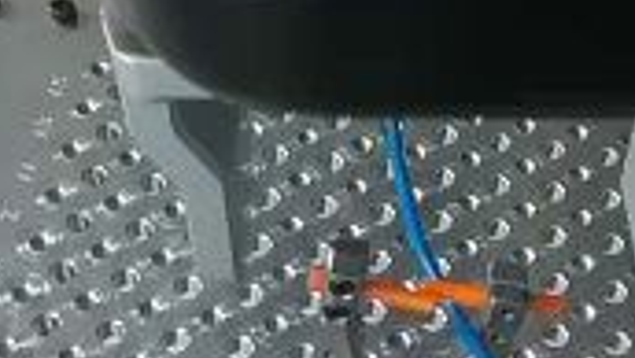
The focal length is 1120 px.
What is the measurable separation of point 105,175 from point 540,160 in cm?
15.5

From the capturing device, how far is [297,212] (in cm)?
38.4

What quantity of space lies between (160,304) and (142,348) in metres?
0.017

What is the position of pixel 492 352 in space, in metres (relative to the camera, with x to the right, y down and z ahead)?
(0.028, 0.028, 0.178)

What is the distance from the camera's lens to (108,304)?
357mm

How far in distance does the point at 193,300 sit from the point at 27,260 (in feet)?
0.183

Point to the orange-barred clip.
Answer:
(437, 297)

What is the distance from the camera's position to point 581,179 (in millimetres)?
403

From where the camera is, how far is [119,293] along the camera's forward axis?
35.9 centimetres

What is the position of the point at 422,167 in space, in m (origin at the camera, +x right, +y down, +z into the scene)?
(0.038, -0.004, 0.399)

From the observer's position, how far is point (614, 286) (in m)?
0.374

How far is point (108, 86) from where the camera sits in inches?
16.36

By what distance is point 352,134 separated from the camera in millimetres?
407

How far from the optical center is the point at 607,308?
0.366 meters

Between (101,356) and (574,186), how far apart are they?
6.85 inches
